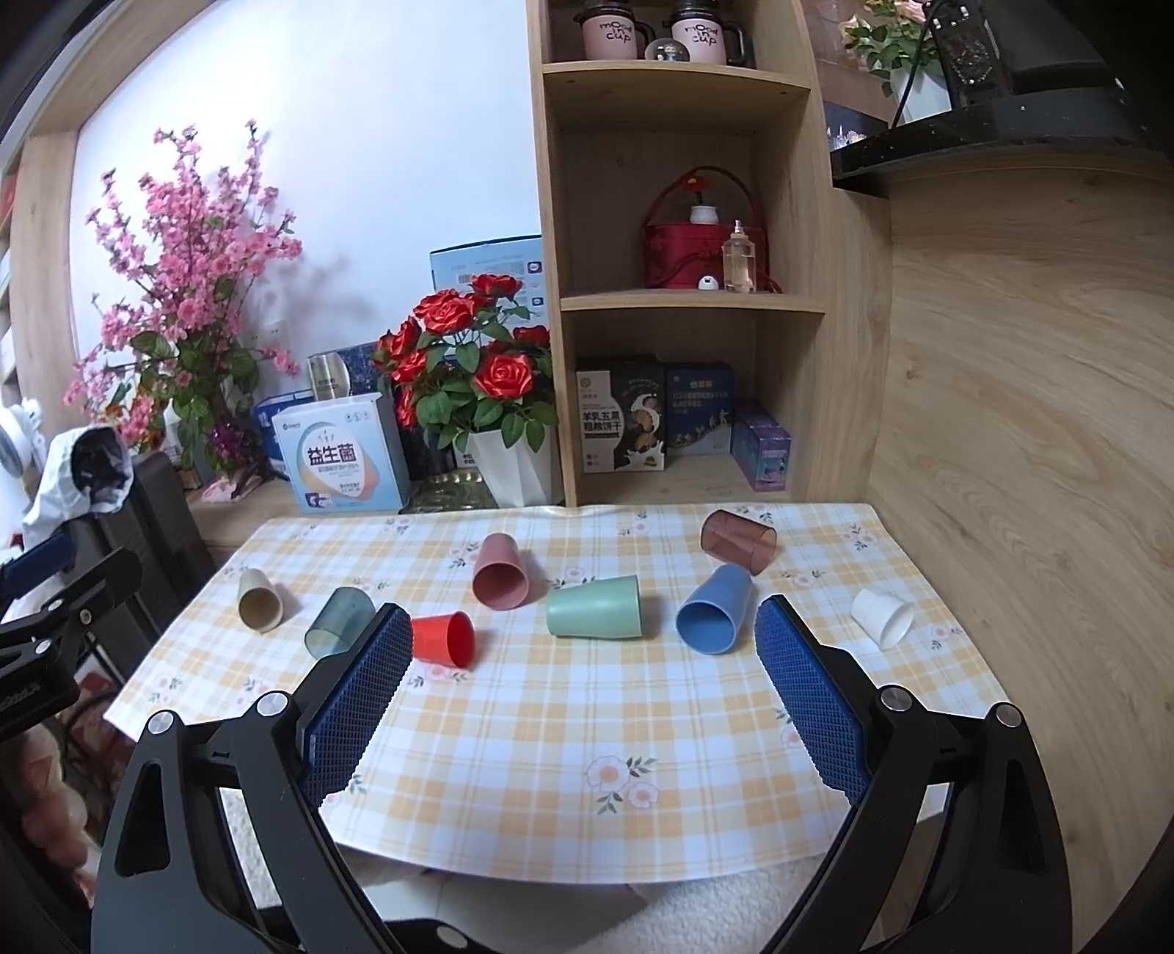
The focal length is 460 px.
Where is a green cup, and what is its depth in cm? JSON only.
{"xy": [601, 607], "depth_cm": 48.1}
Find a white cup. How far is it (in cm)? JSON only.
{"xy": [886, 617], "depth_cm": 41.3}
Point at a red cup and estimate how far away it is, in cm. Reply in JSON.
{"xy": [446, 641], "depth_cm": 44.4}
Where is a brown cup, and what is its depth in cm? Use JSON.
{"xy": [731, 538], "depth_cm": 59.0}
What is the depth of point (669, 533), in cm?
70.2
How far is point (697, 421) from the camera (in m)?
0.970
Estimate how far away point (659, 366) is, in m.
0.859
